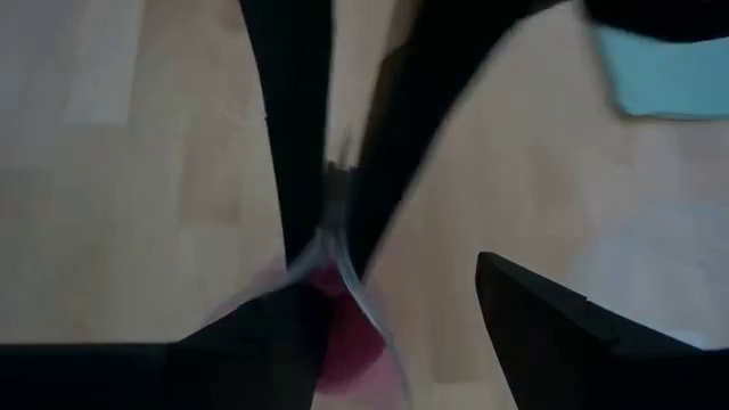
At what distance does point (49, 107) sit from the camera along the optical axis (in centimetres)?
26.5

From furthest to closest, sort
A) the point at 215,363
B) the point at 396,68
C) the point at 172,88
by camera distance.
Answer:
the point at 172,88
the point at 396,68
the point at 215,363

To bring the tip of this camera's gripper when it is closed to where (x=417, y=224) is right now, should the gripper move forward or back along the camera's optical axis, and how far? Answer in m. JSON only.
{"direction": "forward", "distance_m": 0.159}

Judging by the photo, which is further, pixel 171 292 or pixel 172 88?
pixel 172 88

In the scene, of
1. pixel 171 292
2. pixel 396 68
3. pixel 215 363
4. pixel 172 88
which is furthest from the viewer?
pixel 172 88

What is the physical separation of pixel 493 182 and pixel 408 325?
12.3 centimetres

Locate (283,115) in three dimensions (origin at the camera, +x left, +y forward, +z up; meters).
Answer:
(0.016, 0.069, 0.017)

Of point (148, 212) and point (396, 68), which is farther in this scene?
point (148, 212)

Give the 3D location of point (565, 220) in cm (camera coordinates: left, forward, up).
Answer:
(-14.9, 27.9, -1.0)

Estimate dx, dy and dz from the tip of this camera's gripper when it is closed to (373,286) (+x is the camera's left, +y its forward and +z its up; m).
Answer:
(0.007, 0.146, -0.036)

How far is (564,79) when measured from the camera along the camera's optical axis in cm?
30.9

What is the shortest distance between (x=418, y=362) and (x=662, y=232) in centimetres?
21.4

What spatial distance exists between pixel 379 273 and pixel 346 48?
18.1cm

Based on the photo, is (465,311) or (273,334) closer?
(273,334)

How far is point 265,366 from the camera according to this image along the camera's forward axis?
0.196 ft

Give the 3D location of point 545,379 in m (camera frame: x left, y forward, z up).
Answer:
(-0.035, 0.073, -0.034)

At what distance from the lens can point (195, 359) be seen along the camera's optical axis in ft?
0.130

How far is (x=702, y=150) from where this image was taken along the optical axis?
0.305m

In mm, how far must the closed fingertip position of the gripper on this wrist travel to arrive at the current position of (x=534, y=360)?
43

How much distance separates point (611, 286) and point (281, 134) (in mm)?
288

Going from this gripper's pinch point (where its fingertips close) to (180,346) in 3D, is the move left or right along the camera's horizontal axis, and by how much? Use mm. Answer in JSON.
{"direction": "left", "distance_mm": 30}

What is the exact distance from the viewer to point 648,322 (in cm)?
26.6

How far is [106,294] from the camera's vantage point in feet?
0.782

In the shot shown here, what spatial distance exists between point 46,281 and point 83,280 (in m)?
0.023

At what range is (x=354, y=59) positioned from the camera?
0.296m

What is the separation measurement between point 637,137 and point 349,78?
24.1cm

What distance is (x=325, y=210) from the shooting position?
81 mm
